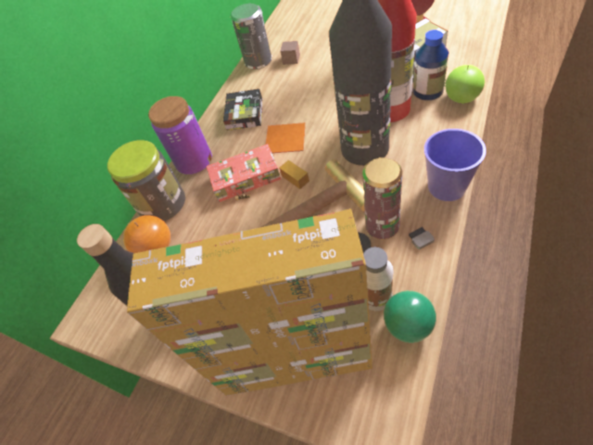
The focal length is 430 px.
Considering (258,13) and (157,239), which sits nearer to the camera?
(157,239)

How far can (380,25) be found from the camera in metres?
0.57

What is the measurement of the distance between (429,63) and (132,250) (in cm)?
60.1

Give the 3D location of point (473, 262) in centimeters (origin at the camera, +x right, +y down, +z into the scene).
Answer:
(55.3, 12.6, 134.4)

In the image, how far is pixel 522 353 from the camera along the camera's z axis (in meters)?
1.14

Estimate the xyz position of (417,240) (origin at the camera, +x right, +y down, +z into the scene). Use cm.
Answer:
(18.2, 2.7, 64.7)

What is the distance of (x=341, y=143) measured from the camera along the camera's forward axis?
2.488 feet

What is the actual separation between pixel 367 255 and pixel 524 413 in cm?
74.6

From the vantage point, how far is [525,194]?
145.7 centimetres

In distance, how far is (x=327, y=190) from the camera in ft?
2.33

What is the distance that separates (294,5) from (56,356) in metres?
1.04

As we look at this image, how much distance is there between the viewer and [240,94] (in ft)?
2.93

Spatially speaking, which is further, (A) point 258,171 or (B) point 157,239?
(A) point 258,171

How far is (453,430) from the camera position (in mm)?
1089

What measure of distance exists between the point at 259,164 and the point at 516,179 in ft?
3.65

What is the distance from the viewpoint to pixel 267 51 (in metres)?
0.96

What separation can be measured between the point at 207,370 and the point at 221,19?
1.16m

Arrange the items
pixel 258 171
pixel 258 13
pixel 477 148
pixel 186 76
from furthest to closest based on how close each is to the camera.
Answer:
pixel 186 76 → pixel 258 13 → pixel 258 171 → pixel 477 148

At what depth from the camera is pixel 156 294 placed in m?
0.35

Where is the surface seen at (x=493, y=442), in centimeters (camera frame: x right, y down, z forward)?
(48.7, 54.4, 106.1)

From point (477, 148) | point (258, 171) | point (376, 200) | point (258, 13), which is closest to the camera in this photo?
point (376, 200)

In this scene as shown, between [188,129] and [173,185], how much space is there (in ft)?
0.33

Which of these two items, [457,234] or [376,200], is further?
[457,234]
